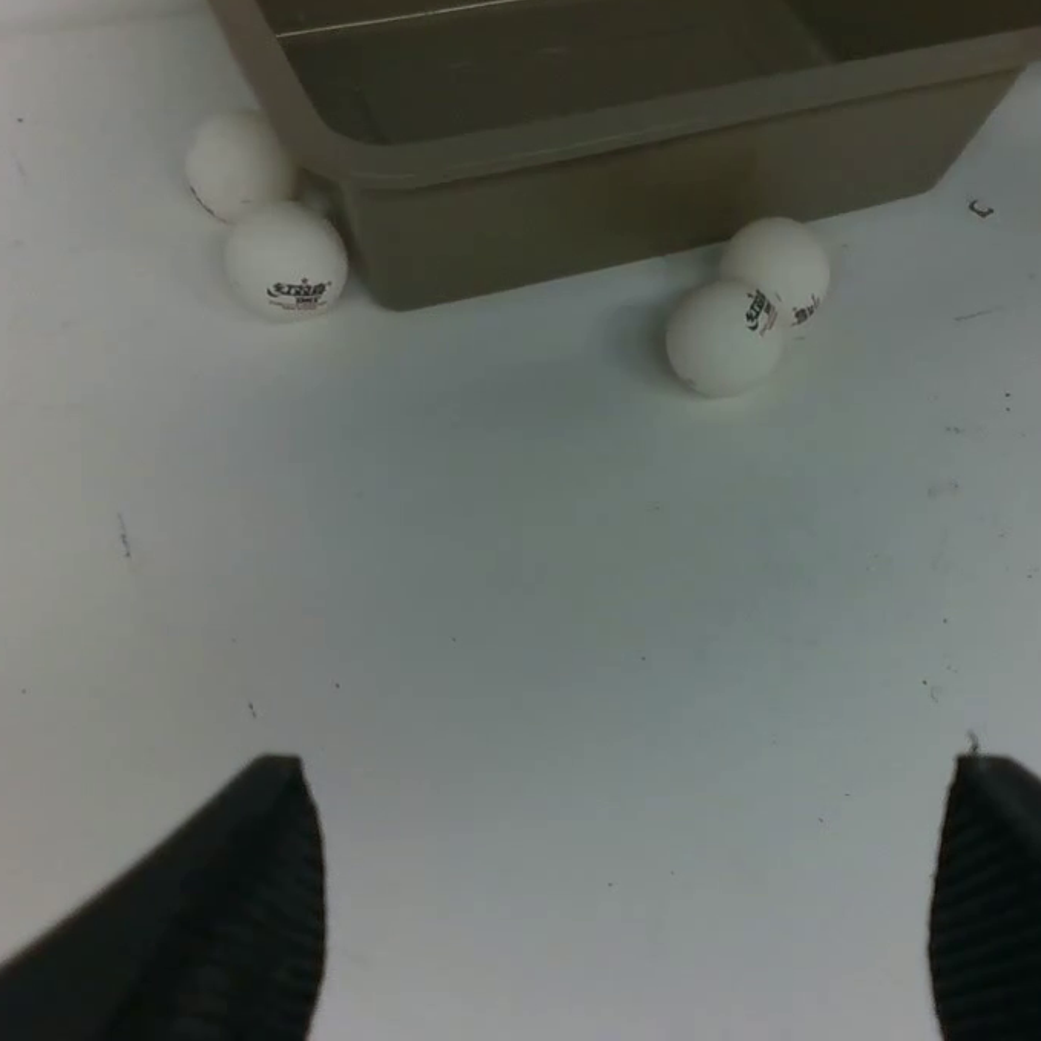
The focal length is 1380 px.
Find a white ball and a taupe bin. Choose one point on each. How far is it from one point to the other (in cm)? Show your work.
White ball: at (285, 261), depth ≈ 44.7 cm
Taupe bin: at (627, 46), depth ≈ 60.1 cm
Difference in the image plane ≈ 16.5 cm
Depth difference = 60.1 - 44.7 = 15.4 cm
Straight-line distance = √(difference in the image plane² + depth difference²) = √(16.5² + 15.4²) = 22.6 cm
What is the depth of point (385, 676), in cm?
39.4
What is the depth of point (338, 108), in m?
0.548
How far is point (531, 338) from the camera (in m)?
0.487
